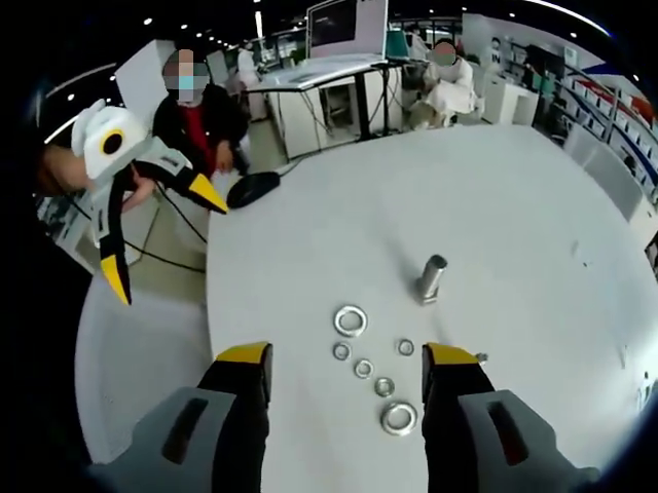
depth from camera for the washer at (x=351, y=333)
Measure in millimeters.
Around 221 millimeters
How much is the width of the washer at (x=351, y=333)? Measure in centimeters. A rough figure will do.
Around 3 centimeters
